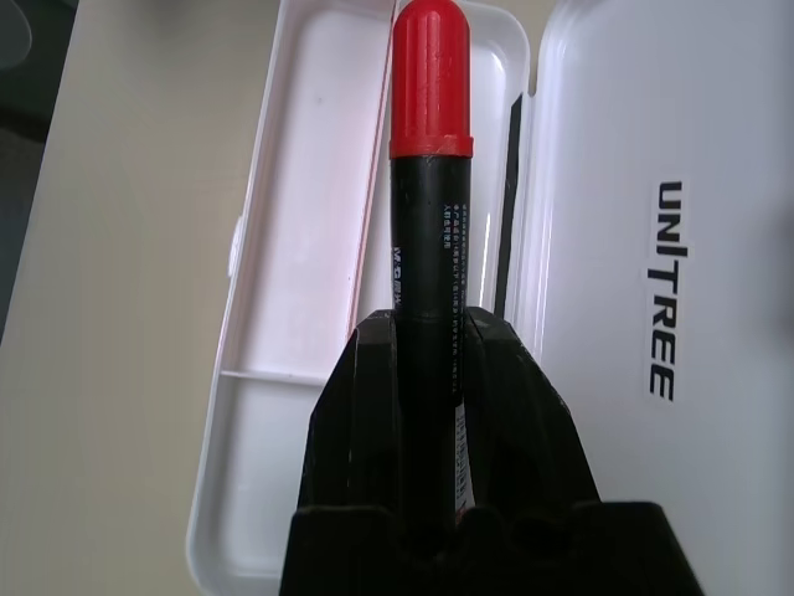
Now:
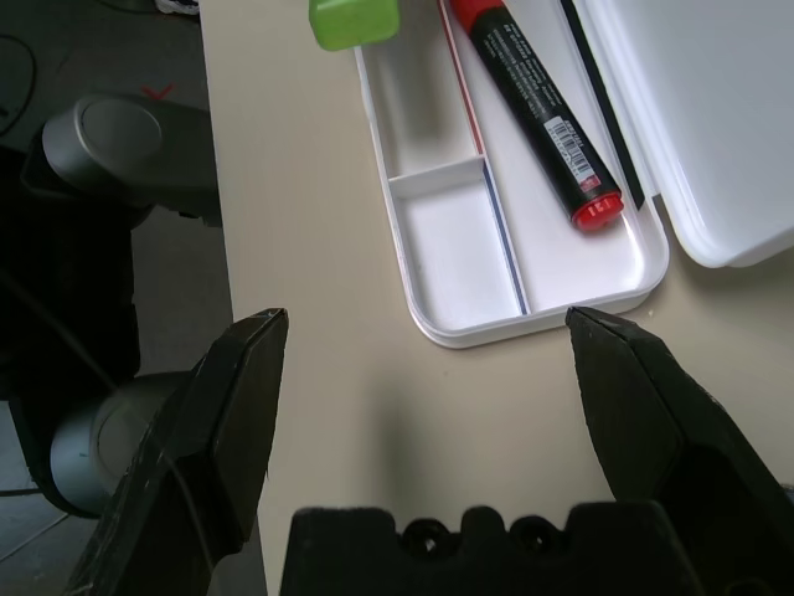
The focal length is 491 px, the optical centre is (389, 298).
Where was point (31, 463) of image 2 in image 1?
out of view
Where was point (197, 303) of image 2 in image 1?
hidden
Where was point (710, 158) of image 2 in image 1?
hidden
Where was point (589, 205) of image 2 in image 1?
hidden
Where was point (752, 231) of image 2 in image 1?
out of view
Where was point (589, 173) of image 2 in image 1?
hidden
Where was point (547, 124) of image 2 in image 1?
hidden
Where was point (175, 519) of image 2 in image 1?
on the gripper
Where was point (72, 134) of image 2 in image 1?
out of view
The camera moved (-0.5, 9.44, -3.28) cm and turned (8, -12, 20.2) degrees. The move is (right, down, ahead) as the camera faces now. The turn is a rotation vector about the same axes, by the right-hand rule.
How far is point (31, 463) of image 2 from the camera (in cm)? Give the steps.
Match in image 1: out of view, so can't triangulate
Estimated depth ~ 32.2 cm
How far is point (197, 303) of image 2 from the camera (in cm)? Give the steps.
Match in image 1: hidden, so can't triangulate
Estimated depth ~ 107.2 cm
